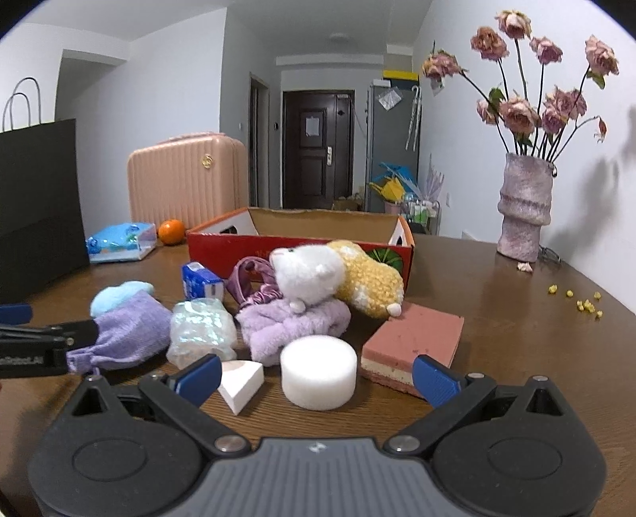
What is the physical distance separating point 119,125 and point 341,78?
3.340 m

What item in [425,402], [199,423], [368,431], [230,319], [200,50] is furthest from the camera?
[200,50]

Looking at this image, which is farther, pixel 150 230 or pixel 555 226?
pixel 555 226

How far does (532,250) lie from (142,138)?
3.513 m

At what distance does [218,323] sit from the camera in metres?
0.226

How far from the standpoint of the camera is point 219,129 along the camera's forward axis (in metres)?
2.475

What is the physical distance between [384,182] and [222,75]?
198.7 centimetres

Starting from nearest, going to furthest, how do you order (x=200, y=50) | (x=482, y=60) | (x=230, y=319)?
(x=230, y=319)
(x=482, y=60)
(x=200, y=50)

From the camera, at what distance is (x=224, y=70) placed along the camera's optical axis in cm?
227.7

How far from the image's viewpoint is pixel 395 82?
253.6 cm

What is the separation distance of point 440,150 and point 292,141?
3173 millimetres

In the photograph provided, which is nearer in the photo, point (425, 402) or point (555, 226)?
point (425, 402)

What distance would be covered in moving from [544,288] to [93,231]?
4.453m

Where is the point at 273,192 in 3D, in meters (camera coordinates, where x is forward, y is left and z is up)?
(4.332, 0.694, 1.436)

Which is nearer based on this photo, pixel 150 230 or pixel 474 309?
pixel 474 309

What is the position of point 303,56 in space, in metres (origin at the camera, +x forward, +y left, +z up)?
(3.562, 0.237, 3.574)

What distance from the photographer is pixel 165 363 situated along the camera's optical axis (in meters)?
0.247

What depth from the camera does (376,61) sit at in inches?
136.38

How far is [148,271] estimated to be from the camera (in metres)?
0.461

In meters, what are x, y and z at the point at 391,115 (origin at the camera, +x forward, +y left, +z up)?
(2.630, -0.745, 1.765)

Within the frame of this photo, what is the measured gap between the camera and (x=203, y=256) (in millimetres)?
416

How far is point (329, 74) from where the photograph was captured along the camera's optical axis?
3.843m

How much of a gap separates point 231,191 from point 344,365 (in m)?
0.553
